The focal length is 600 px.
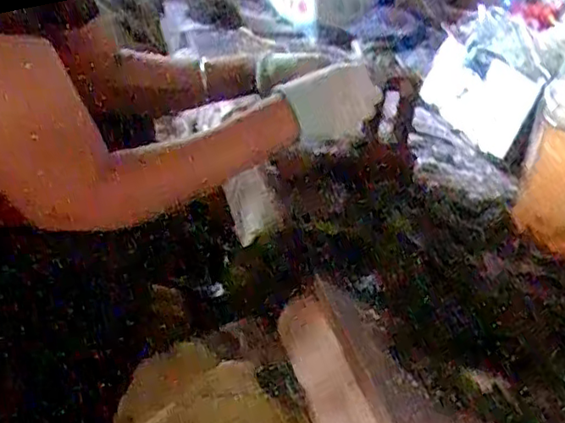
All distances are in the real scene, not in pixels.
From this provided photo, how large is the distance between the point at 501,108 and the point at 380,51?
0.505m

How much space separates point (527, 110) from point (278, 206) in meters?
0.425

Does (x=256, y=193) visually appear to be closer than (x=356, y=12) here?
Yes

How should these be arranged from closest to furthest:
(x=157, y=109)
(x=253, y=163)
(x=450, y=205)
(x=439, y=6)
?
1. (x=253, y=163)
2. (x=450, y=205)
3. (x=157, y=109)
4. (x=439, y=6)

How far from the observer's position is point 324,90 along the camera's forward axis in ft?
2.315

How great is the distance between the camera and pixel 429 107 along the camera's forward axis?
1.122m

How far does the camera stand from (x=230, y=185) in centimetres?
71.7

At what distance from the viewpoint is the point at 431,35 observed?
1.348 metres

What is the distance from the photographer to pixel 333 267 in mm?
912

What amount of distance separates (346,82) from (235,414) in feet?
1.357

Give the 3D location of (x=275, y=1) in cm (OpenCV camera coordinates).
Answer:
(-1.7, -51.9, 148.2)

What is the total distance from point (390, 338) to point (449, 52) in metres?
0.732

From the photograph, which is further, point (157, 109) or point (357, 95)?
point (157, 109)

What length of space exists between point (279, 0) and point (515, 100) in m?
0.742

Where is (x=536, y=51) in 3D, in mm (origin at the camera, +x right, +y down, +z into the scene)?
(396, -250, 943)

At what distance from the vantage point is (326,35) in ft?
5.092

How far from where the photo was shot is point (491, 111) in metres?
0.977

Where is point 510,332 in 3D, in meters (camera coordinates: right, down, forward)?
(0.219, 0.117, 0.579)

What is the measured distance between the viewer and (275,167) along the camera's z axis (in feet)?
2.436

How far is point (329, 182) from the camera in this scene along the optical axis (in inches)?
31.92

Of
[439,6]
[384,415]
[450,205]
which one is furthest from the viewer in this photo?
[439,6]

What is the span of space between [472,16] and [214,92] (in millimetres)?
522

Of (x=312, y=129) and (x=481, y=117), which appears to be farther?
(x=481, y=117)
